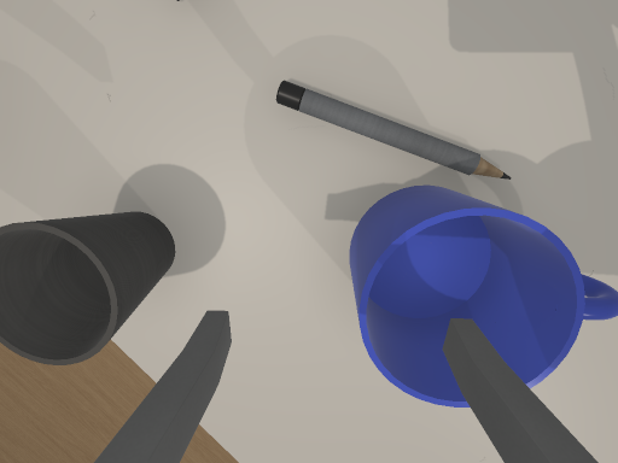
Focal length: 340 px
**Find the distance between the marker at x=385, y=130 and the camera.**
I'd say 0.188m.

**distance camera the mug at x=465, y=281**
Approximately 0.215m.

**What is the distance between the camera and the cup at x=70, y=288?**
0.194m or so.

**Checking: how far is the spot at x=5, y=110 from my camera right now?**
Depth: 0.211m.

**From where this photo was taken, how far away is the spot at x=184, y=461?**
The depth is 1.045m.

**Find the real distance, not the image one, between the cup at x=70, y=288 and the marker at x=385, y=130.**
0.200m or so.

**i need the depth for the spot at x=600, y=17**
That's 0.179m.

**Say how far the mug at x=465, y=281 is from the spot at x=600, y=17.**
Looks like 0.159m.

